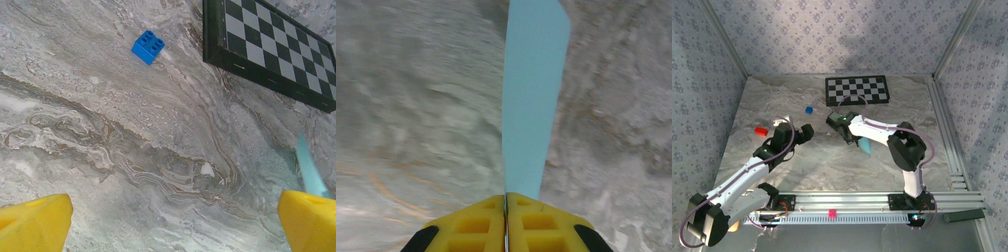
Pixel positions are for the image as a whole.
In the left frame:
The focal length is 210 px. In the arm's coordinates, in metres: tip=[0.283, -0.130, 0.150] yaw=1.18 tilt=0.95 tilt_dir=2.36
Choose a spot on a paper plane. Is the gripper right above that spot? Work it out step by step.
Paper plane: at (310, 170)
Spot straight below the gripper: (108, 209)
Gap right in the picture ≈ 0.352 m
Gap up in the picture ≈ 0.070 m
Picture right, in the arm's axes = (cos(yaw), sin(yaw)) = (cos(1.18), sin(1.18)) = (0.381, 0.925)
Picture up, in the arm's axes = (-sin(yaw), cos(yaw)) = (-0.925, 0.381)
Move = gap right × picture right + gap up × picture up = 0.352 × (0.381, 0.925) + 0.070 × (-0.925, 0.381) = (0.069, 0.352) m
Goal = tip + move = (0.283, -0.130) + (0.069, 0.352) = (0.352, 0.222) m
Distance to move = √(0.069² + 0.352²) = 0.359 m
Lined up (within 0.02 m)? 0.359 ≥ 0.02, so no
